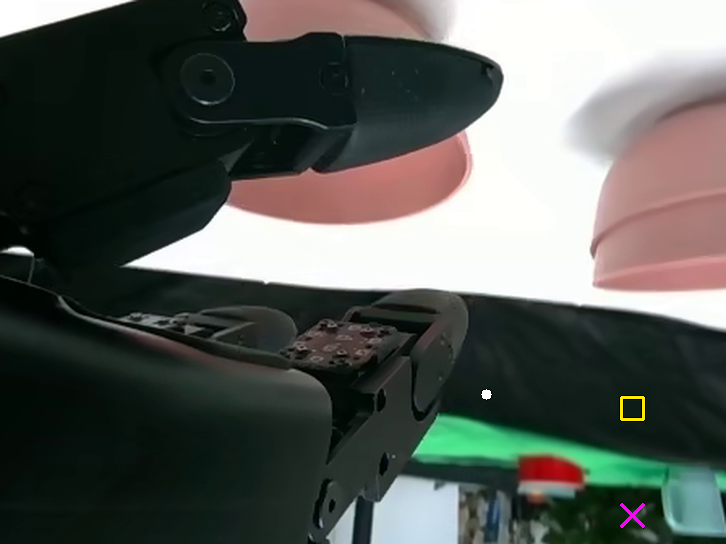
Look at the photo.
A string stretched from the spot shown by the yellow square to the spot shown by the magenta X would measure 3.043 m.
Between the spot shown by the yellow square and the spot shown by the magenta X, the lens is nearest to the spot shown by the yellow square.
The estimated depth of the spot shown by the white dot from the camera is 0.919 m.
